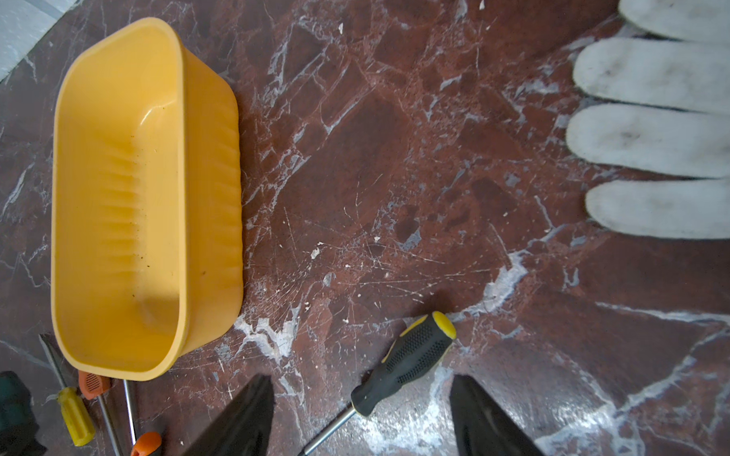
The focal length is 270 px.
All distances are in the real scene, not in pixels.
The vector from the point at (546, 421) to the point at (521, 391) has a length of 18 millimeters.
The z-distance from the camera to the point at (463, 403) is 85 millimeters.
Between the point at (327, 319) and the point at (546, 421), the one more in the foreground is the point at (546, 421).
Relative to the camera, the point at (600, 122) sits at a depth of 153 millimeters.
